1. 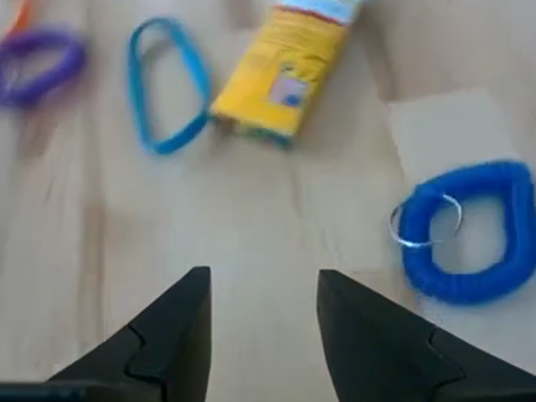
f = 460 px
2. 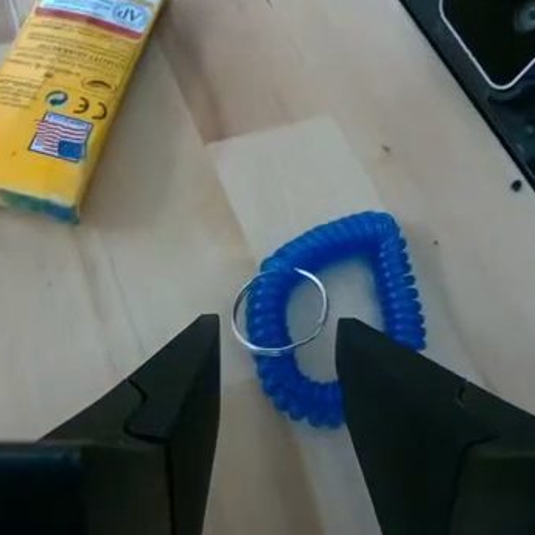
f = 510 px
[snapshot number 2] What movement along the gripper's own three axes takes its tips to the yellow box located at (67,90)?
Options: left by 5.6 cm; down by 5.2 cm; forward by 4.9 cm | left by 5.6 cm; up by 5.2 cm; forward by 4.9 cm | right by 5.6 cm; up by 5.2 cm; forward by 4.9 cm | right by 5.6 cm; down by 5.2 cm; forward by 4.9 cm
left by 5.6 cm; up by 5.2 cm; forward by 4.9 cm
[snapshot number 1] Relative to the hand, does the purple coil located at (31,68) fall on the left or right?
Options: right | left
left
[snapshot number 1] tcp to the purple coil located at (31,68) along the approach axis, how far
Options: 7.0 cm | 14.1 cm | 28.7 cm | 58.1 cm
14.1 cm
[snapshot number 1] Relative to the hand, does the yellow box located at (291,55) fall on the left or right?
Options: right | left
right
